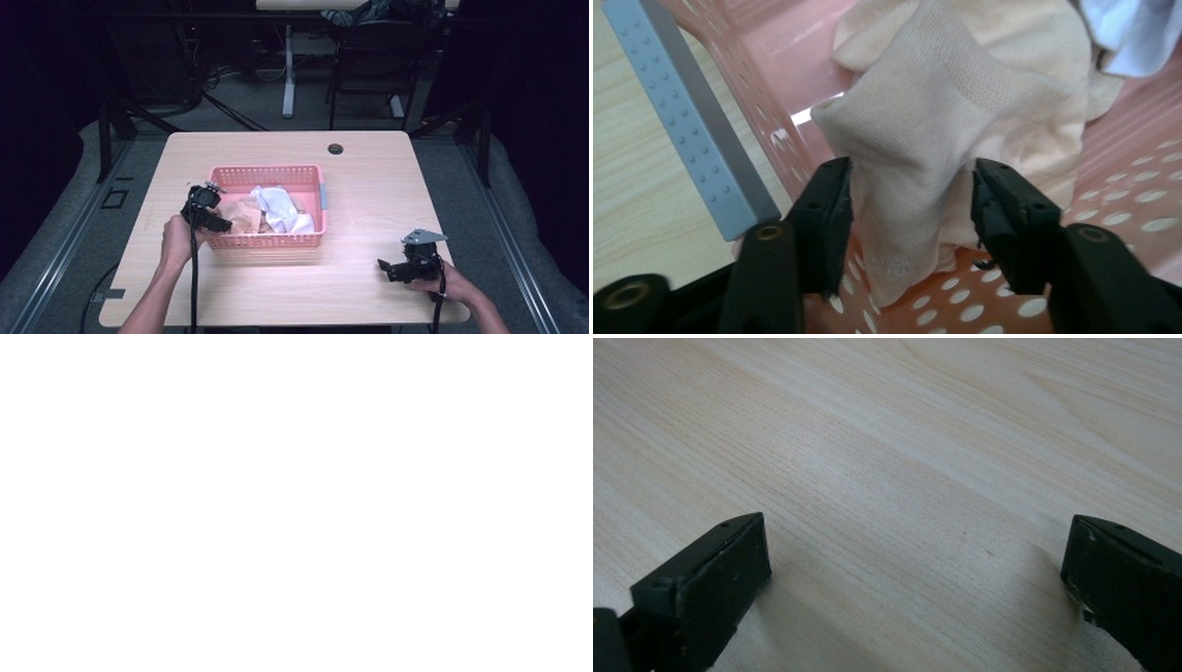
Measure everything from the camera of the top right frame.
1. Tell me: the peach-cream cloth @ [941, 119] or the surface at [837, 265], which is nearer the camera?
The surface at [837, 265]
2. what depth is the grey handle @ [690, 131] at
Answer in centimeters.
8.0 centimeters
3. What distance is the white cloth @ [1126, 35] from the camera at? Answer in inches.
5.6 inches
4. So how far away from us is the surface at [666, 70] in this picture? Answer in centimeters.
8.1 centimeters
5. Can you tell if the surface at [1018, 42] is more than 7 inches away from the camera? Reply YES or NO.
NO
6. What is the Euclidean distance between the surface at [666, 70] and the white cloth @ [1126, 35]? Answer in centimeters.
18.7 centimeters
